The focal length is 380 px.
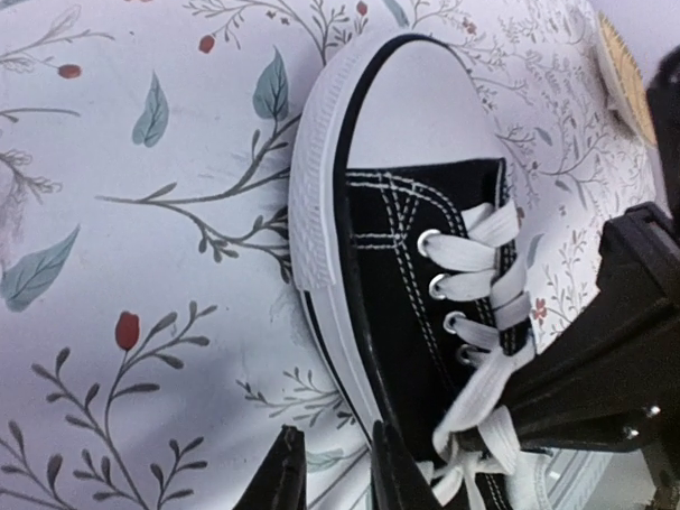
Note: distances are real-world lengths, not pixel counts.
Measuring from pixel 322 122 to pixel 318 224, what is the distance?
3.0cm

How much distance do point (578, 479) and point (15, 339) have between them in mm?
381

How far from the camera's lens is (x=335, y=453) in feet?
0.433

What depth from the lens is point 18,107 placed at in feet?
0.270

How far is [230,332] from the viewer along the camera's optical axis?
0.116 meters

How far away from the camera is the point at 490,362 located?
4.04 inches

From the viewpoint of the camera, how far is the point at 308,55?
0.457 feet

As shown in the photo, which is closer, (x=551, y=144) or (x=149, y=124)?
(x=149, y=124)

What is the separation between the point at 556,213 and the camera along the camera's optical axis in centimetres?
23.6

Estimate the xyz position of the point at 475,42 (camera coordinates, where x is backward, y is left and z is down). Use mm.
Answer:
(-206, -86, -134)

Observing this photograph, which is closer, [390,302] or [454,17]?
[390,302]

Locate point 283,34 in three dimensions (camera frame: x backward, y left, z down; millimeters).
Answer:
(-134, 22, -88)

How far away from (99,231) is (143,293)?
0.023 meters

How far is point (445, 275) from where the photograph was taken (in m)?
0.121

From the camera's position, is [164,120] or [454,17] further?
[454,17]

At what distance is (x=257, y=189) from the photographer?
12.5 cm

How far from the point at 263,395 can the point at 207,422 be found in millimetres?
21

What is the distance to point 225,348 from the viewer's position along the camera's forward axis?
11.5 cm

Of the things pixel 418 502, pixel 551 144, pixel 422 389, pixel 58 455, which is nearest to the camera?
pixel 418 502

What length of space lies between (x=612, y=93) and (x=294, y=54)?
0.394 metres

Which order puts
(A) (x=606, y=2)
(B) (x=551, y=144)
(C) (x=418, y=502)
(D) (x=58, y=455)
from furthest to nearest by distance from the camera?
(A) (x=606, y=2) → (B) (x=551, y=144) → (D) (x=58, y=455) → (C) (x=418, y=502)

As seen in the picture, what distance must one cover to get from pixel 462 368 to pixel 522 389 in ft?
0.109

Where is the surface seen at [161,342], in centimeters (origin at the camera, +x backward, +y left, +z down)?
(-10.4, 5.3, 2.6)
